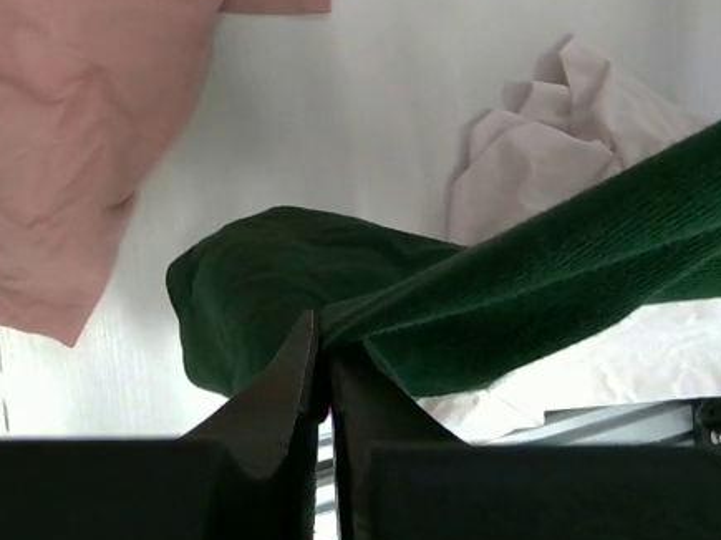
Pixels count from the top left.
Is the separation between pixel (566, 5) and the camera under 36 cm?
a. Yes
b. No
b
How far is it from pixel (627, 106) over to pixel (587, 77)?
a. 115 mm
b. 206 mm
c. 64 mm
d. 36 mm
d
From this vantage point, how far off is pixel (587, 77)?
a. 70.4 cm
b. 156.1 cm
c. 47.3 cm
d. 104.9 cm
c
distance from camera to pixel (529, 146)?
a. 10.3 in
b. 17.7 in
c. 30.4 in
b
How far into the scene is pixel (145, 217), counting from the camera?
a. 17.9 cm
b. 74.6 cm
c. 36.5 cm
c
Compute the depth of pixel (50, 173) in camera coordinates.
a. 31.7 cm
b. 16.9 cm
a
